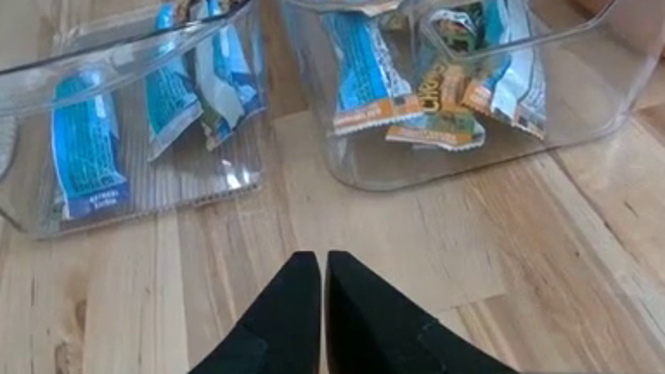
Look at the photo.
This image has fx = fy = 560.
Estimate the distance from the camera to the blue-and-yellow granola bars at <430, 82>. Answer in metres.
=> 0.233m.
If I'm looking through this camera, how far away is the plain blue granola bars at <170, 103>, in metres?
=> 0.225m.
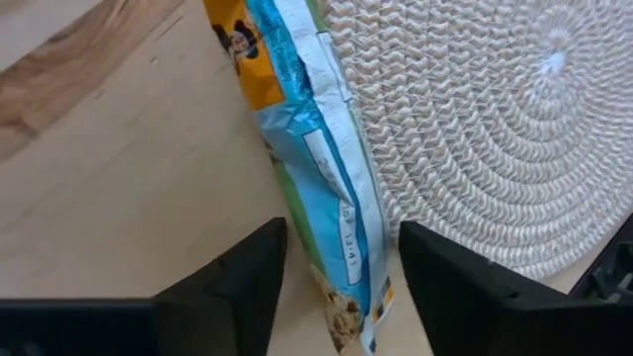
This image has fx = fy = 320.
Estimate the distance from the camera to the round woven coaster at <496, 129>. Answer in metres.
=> 0.127m.
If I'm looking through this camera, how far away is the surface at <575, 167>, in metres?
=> 0.147m.
